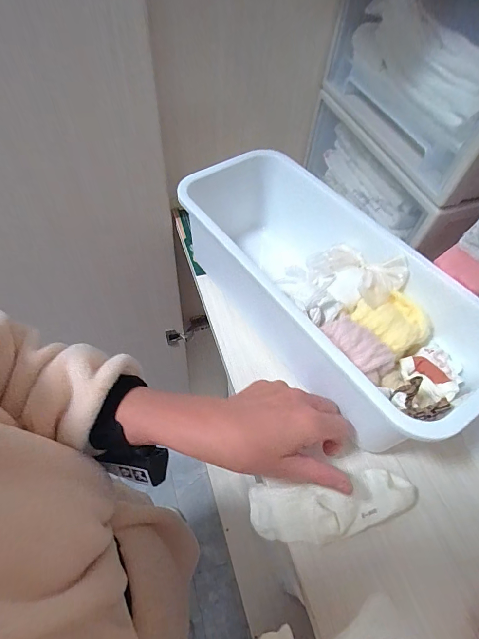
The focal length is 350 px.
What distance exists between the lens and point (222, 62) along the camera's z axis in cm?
45.7

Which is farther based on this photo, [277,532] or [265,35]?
[265,35]

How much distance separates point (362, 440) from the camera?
33.4 centimetres

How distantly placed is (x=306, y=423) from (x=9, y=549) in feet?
0.701

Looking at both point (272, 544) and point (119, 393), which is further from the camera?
point (272, 544)

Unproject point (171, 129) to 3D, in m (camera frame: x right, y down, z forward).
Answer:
(-0.110, -0.290, 0.552)

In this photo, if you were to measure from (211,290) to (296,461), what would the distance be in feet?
0.817

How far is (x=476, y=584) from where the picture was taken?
285mm

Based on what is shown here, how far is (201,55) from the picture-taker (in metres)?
0.432

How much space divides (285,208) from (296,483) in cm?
33.5

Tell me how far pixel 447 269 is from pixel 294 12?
1.153 ft

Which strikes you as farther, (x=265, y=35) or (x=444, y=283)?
(x=265, y=35)

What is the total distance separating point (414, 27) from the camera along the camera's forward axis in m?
0.350

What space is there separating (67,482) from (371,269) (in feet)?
1.122

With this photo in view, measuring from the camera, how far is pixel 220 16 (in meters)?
0.404

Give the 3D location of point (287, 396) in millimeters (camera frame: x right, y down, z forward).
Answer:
(39, 66, 291)

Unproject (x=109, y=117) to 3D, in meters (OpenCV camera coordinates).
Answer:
(-0.183, -0.276, 0.488)

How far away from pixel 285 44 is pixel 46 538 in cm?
58.1

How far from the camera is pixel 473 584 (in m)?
0.286

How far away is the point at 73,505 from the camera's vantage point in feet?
0.778

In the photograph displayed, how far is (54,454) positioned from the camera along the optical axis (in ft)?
0.799

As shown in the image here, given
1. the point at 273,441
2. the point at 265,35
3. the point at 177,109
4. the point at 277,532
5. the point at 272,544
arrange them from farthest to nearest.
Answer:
the point at 272,544 > the point at 177,109 > the point at 265,35 > the point at 277,532 > the point at 273,441

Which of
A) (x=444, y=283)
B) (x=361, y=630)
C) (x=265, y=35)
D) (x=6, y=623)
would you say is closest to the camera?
(x=6, y=623)
